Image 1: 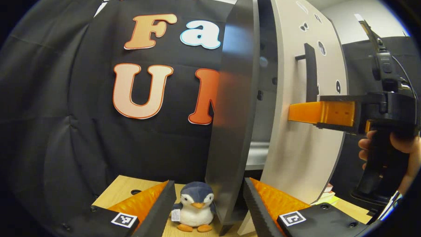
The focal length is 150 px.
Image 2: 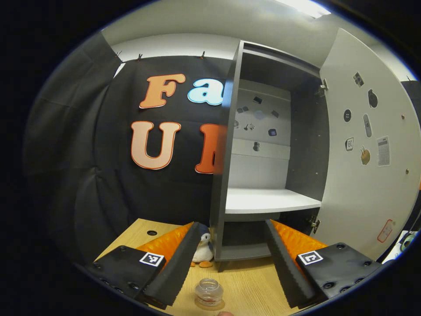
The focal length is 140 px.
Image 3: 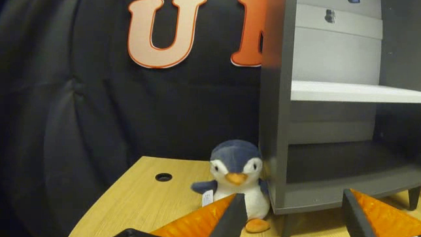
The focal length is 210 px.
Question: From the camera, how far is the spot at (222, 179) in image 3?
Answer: The depth of the spot at (222, 179) in image 3 is 37.8 cm.

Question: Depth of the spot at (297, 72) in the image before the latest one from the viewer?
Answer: The z-distance from the camera to the spot at (297, 72) in the image before the latest one is 40.0 cm.

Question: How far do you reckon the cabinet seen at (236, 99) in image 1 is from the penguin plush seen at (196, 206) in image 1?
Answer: Going straight from the cabinet seen at (236, 99) in image 1 to the penguin plush seen at (196, 206) in image 1 covers 34.7 cm.

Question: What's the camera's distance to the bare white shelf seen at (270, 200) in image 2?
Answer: The bare white shelf seen at (270, 200) in image 2 appears at a camera distance of 41.0 cm.

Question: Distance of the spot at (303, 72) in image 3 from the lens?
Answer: The spot at (303, 72) in image 3 appears at a camera distance of 51.3 cm.

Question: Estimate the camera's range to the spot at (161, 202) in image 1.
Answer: The picture puts the spot at (161, 202) in image 1 at a depth of 9.9 cm.

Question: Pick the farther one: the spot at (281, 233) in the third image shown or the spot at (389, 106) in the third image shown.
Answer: Depth comparison of the spot at (281, 233) in the third image shown and the spot at (389, 106) in the third image shown: the farther is the spot at (389, 106) in the third image shown.

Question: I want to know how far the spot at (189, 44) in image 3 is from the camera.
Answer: From the lens, the spot at (189, 44) in image 3 is about 69.0 cm away.

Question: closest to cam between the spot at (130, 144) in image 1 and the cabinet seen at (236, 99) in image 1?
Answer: Of the spot at (130, 144) in image 1 and the cabinet seen at (236, 99) in image 1, nearest the camera position is the cabinet seen at (236, 99) in image 1.

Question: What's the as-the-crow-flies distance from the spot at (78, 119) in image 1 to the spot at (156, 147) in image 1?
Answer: The real-world distance between the spot at (78, 119) in image 1 and the spot at (156, 147) in image 1 is approximately 48.0 cm.

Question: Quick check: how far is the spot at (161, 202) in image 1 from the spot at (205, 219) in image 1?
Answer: The straight-line distance between the spot at (161, 202) in image 1 and the spot at (205, 219) in image 1 is 39.6 cm.

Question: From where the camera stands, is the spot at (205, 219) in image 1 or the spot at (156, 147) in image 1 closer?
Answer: Between the spot at (205, 219) in image 1 and the spot at (156, 147) in image 1, the one more in the foreground is the spot at (205, 219) in image 1.

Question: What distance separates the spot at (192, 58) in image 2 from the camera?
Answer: Along the camera's viewing axis, the spot at (192, 58) in image 2 is 81.9 cm out.

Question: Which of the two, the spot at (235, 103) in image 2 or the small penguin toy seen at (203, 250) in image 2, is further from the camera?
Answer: Of the spot at (235, 103) in image 2 and the small penguin toy seen at (203, 250) in image 2, the one farther from the camera is the small penguin toy seen at (203, 250) in image 2.

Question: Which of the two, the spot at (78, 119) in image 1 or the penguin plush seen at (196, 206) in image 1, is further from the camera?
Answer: Comparing how far the spot at (78, 119) in image 1 and the penguin plush seen at (196, 206) in image 1 are from the camera, the farther is the spot at (78, 119) in image 1.

